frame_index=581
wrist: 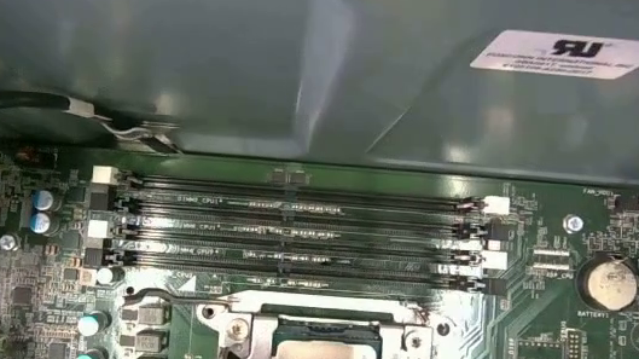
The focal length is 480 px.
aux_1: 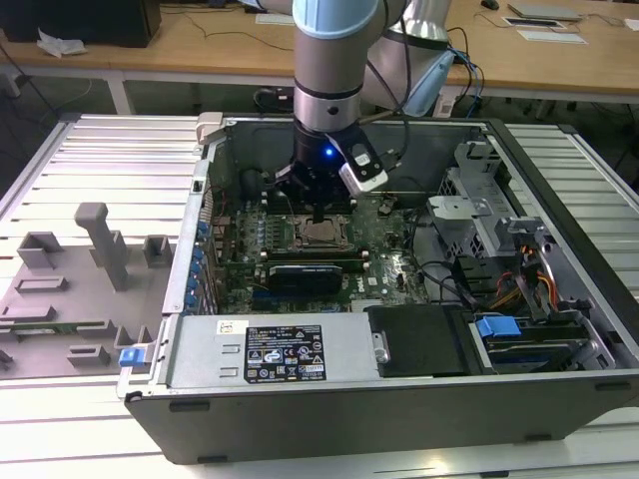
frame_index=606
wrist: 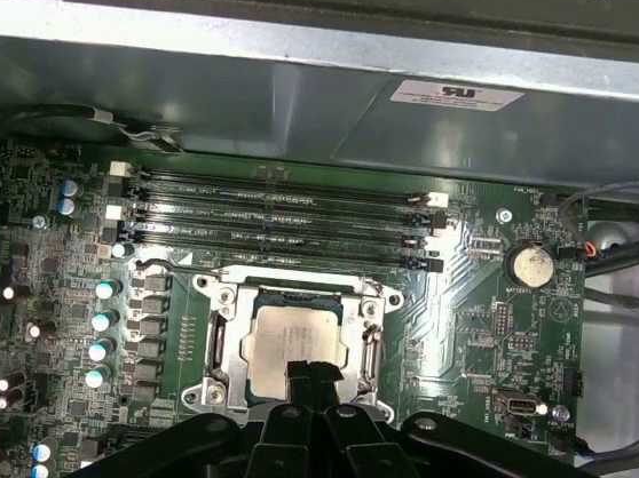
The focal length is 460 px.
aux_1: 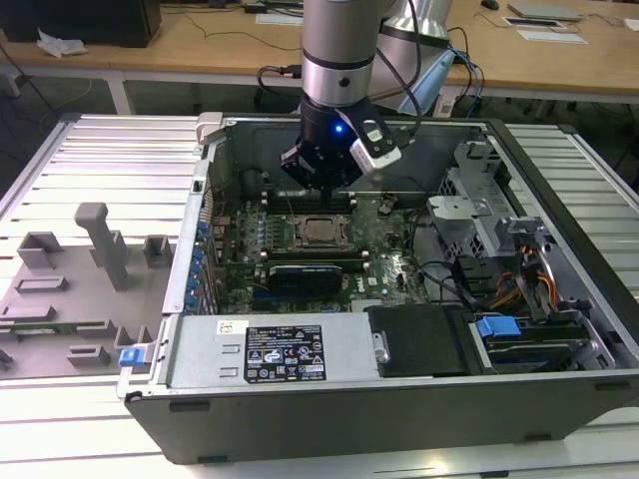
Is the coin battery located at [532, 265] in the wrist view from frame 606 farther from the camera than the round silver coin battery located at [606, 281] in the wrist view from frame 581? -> yes
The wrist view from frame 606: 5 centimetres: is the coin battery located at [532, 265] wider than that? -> no
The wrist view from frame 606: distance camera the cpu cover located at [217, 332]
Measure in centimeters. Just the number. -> 21.6
